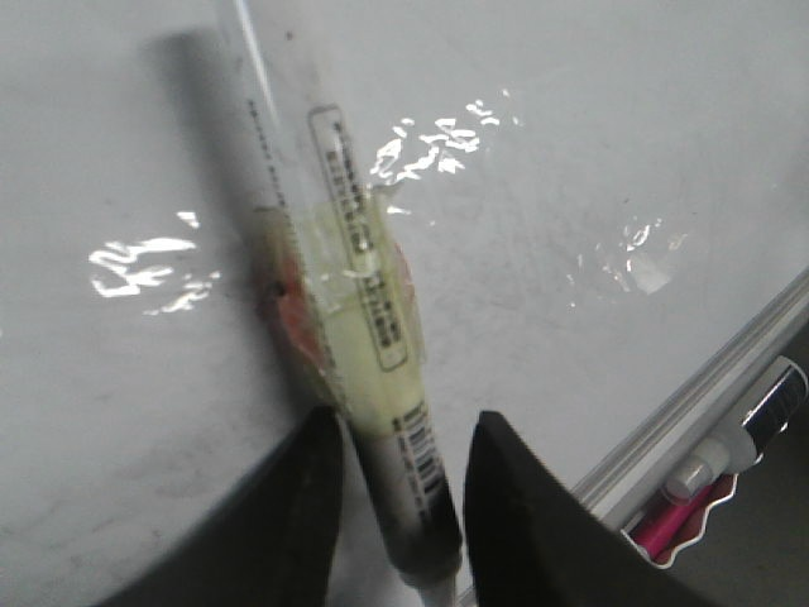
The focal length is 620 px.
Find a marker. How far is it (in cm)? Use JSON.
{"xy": [346, 304], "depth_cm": 10.3}
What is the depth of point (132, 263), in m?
0.106
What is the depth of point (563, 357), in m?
0.178
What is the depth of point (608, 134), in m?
0.188
